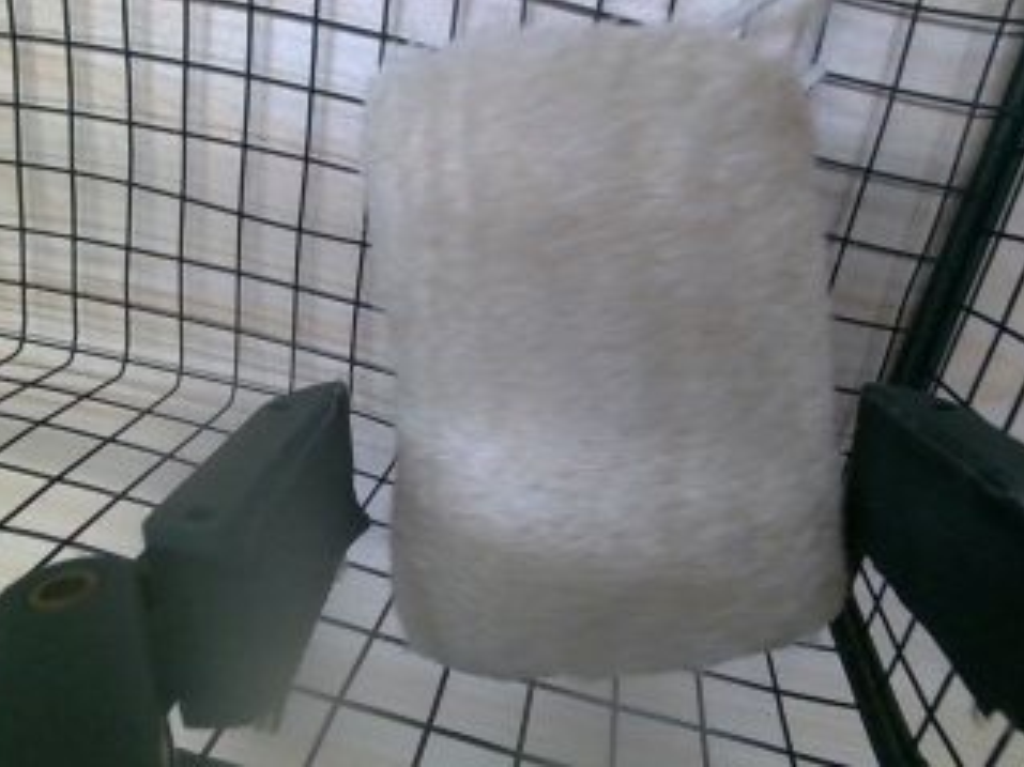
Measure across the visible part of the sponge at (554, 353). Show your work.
Actual size ≈ 4.9 cm
Endpoints: (394, 365), (826, 335)
Size in the image = √((826 - 394)² + (365 - 335)²) = 433 px
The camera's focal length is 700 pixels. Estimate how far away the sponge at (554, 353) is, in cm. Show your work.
Distance from the camera = focal length × actual size / size in the image = 700 × 4.9 / 433 = 7.9 cm
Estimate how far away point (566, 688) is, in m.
0.171
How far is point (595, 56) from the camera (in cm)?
7.0
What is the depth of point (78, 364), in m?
0.164
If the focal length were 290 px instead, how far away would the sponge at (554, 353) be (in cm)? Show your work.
Distance from the camera = focal length × actual size / size in the image = 290 × 4.9 / 433 = 3.3 cm
